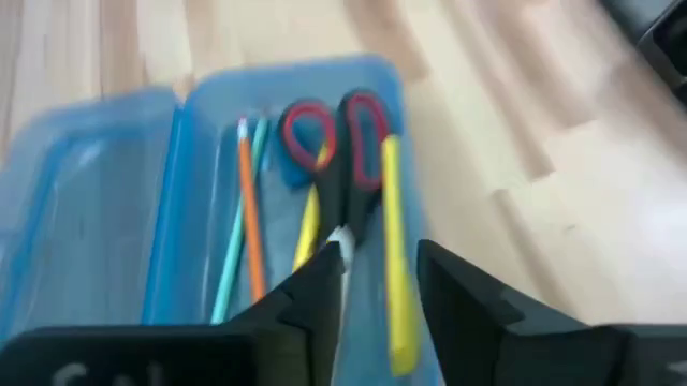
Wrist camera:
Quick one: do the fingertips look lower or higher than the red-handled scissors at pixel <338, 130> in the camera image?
In the camera image, the fingertips appear lower than the red-handled scissors at pixel <338, 130>.
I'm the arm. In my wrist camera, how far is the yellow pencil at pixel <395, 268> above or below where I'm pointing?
Target offset 5.0 cm down.
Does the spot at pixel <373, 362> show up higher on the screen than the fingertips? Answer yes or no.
No.
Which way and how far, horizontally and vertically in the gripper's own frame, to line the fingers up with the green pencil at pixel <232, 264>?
The in-plane displacement from the gripper axis to the green pencil at pixel <232, 264> amounts to 8.2 cm left and 5.9 cm down.
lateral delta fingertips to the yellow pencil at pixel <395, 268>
About 1.7 cm right, I think.
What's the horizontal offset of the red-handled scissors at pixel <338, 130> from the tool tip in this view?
Estimate: 1.6 cm left.
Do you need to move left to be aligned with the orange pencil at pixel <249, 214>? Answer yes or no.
Yes
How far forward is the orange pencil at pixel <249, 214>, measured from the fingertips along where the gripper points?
Roughly 10.9 cm ahead of the tips.
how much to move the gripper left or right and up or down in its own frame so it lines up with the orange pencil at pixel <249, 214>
The alignment correction needed for the orange pencil at pixel <249, 214> in the gripper frame is 7.3 cm left and 3.2 cm down.
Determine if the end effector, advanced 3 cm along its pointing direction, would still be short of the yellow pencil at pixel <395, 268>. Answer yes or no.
Yes
